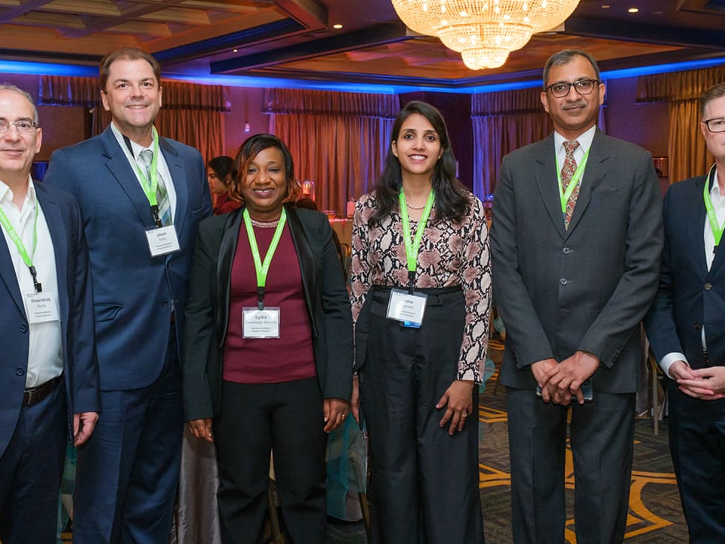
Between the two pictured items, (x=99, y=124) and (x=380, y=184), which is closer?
(x=380, y=184)

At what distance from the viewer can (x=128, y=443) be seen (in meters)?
2.54

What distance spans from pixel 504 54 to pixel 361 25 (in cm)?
215

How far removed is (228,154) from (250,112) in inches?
36.4

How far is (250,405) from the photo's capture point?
260 centimetres

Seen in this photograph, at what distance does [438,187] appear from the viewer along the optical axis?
2.72 m

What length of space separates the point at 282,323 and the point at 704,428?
4.30ft

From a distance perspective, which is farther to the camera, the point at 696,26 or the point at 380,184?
the point at 696,26

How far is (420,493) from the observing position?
275cm

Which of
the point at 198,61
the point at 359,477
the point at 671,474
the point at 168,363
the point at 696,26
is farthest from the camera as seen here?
the point at 198,61

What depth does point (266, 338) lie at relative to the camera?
2591 mm

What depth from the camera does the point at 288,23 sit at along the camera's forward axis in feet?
29.2

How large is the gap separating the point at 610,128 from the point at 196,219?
11.5 metres

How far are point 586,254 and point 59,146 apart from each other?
10.7 metres

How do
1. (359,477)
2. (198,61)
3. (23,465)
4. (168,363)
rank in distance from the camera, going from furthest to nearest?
(198,61) → (359,477) → (168,363) → (23,465)

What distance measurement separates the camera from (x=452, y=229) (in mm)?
2667

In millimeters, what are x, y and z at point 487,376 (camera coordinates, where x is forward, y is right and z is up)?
(2958, 449, -376)

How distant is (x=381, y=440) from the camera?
8.90 feet

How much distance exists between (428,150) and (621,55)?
10.4 m

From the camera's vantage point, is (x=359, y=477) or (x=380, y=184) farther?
(x=359, y=477)

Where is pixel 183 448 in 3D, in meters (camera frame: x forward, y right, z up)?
(2.83, -0.62, -0.61)

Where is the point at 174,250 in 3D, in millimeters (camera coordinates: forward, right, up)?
(2549, -584, 67)

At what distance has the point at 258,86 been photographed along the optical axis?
45.2 feet
